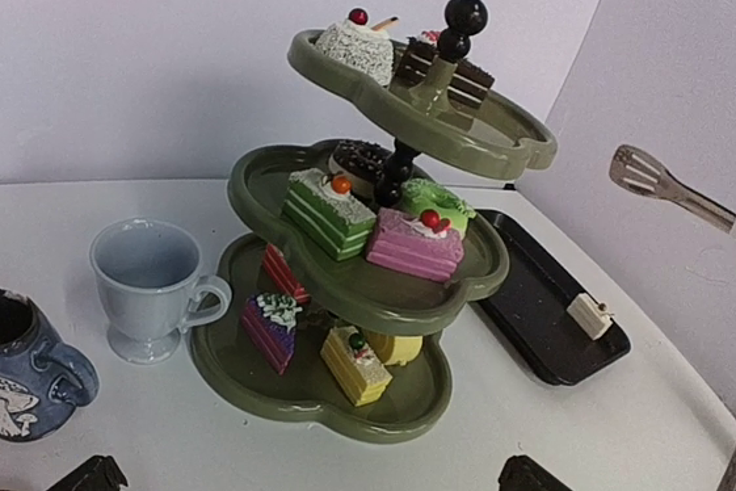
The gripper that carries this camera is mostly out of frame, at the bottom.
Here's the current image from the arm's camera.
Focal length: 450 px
Query: In the camera's picture, would you move the gripper up or down to point at the top tier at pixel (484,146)?
Result: up
Query: Report the distance the white cup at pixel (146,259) lies ahead of the fingertips along the gripper's heading. Report lengths in cm. Number only.
Result: 25.7
Query: How far sideways must you move the gripper to be aligned with the white cup? Report lengths in cm.
Result: left by 13.7
Query: What is the projected distance from the fingertips to the top tier along the approach direction? Report lengths in cm. Number only.
Result: 15.8
Query: Is the top tier sitting left or right of the fingertips?
Result: right
